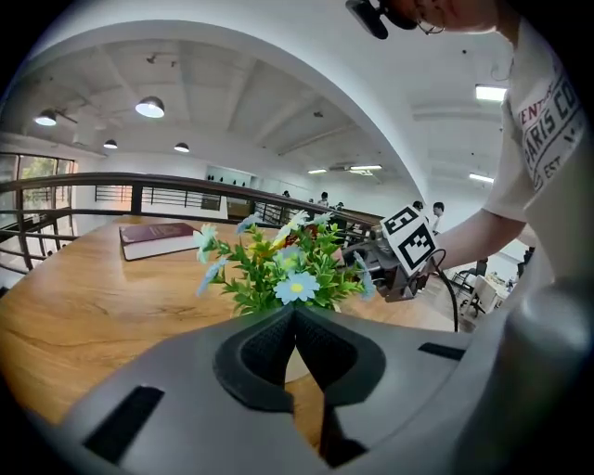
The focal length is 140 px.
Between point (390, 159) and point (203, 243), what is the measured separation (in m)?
2.76

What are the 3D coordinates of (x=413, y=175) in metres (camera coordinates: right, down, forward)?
(2.445, -1.269, 2.228)

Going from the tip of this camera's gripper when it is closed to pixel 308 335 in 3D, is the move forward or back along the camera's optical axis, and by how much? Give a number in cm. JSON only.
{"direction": "back", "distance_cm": 2.8}

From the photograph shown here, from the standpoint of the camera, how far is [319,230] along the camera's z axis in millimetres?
137

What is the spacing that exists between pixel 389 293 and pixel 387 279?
0.04 metres

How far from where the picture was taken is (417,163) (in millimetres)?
2296

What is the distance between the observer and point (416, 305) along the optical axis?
32.5cm

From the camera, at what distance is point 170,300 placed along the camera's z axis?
0.17 m

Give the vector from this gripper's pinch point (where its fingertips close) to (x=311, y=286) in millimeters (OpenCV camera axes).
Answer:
(7, -9, 12)

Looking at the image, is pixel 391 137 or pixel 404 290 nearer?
pixel 404 290

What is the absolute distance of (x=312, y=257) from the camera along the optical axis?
0.412ft

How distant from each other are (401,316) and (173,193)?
6.41 meters

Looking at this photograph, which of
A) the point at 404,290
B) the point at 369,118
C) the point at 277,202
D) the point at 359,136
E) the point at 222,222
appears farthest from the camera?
the point at 359,136

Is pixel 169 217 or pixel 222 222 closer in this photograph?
pixel 169 217

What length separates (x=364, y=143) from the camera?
3.28m

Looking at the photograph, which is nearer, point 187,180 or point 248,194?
point 187,180

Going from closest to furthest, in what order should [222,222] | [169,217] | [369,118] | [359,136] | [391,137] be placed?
[169,217], [222,222], [369,118], [391,137], [359,136]

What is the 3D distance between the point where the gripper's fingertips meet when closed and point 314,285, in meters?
0.02

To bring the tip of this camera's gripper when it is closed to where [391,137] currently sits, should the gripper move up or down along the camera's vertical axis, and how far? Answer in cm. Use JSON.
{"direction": "up", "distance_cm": 144.2}

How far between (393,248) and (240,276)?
301mm

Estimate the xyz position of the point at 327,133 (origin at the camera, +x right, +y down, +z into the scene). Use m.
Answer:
(0.927, -2.957, 3.374)

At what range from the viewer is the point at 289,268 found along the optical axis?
11.8cm

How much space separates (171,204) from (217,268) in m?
6.10

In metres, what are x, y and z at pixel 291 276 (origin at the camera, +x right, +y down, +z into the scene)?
(-0.002, 0.032, 0.113)

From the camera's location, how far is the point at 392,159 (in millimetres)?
1852

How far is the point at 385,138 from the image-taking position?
140.9 cm

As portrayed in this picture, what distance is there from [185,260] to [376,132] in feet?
7.04
